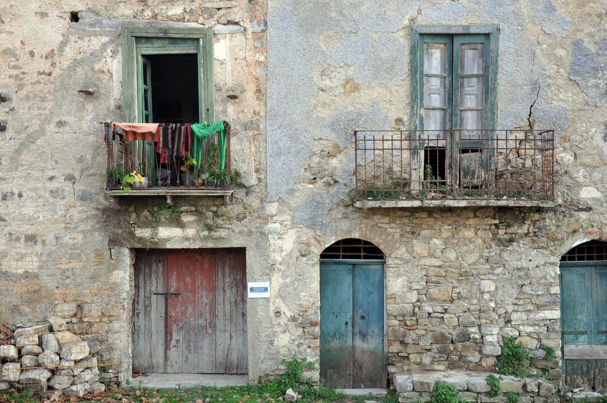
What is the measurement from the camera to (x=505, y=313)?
22.0 ft

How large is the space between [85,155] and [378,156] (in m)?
4.11

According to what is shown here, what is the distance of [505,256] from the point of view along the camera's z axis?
673cm

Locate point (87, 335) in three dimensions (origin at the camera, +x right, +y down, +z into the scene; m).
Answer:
(-3.02, 1.88, 6.80)

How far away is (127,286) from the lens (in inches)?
271

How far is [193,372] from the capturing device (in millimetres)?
7300

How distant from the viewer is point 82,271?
681cm

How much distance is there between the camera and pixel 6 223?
6.77 meters

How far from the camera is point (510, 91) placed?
6.66 meters

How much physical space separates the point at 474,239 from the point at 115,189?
495 centimetres

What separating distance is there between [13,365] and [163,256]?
233 cm

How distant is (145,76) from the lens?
7.09 m

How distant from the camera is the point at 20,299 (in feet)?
22.3

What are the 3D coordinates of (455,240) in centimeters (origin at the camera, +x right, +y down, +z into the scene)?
(212, 54, 674)

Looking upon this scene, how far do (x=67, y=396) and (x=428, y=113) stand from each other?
6212 mm

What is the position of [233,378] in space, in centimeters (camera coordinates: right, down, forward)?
(-103, 259, 713)

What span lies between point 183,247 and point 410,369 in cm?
360

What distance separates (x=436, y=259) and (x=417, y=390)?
1.75 meters
